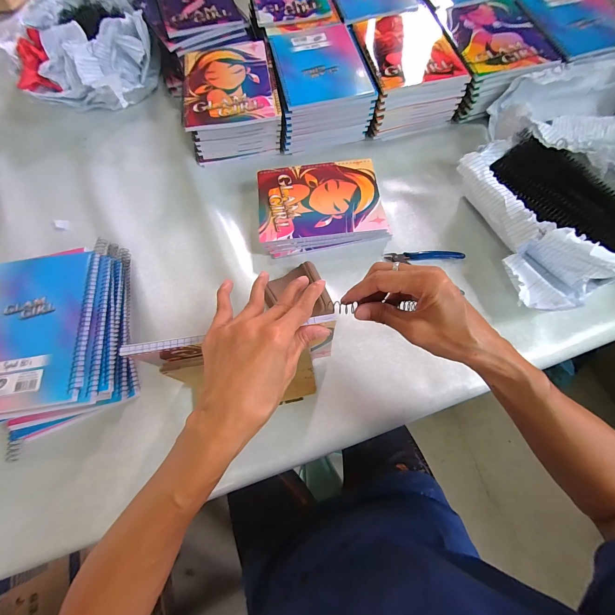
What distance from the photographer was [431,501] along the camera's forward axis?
43.8 cm

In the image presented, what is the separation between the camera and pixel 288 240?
444 millimetres

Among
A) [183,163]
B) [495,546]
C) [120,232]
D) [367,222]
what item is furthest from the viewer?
[495,546]

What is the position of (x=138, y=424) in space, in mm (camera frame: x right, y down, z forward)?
(-226, 157, 386)

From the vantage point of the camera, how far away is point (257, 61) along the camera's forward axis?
519 millimetres

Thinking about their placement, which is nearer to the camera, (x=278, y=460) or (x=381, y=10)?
(x=278, y=460)

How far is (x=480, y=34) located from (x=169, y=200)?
0.64 m

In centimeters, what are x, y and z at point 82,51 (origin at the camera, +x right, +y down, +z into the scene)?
(-41.5, -47.1, 53.0)

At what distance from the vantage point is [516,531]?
3.214 feet

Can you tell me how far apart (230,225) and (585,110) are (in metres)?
0.71

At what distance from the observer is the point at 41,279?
37.9 centimetres

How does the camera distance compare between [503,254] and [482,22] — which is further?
[482,22]

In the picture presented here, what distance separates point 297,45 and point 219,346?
0.60 m

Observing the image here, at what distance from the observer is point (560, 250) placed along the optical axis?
0.38m

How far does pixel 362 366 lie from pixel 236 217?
32.7 centimetres

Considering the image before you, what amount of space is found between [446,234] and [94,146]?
0.70 m

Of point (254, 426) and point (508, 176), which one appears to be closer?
point (254, 426)

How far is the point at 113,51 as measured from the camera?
0.56m

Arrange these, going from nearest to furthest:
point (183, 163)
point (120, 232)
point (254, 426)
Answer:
point (254, 426)
point (120, 232)
point (183, 163)

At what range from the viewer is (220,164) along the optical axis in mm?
553

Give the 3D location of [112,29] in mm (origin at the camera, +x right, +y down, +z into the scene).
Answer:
(-376, -535, 554)

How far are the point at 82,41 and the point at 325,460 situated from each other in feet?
3.72

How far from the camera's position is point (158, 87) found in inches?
25.04
